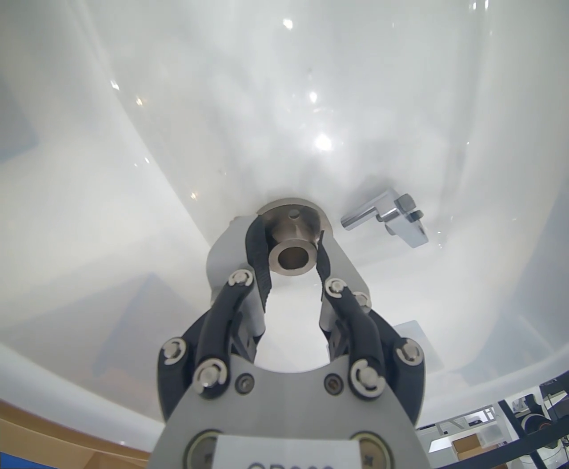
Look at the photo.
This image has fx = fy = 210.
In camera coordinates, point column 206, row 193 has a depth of 0.128 meters.
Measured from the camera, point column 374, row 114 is 0.106 meters away.
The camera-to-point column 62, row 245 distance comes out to 0.130 meters.
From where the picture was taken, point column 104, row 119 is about 0.099 meters away.
